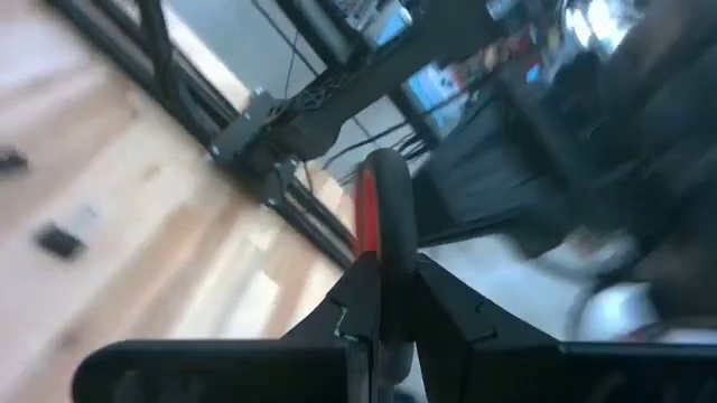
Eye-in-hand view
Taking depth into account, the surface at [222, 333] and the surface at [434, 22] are 40.2 centimeters apart.
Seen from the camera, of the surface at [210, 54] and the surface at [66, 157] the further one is the surface at [210, 54].
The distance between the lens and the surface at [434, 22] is 35.4 centimeters.
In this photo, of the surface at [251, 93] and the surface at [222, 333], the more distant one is the surface at [251, 93].
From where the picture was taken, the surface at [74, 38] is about 43.0 centimeters away.
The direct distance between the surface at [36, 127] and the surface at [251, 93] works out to 32.9 centimeters.
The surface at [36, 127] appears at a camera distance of 35.8 centimeters.
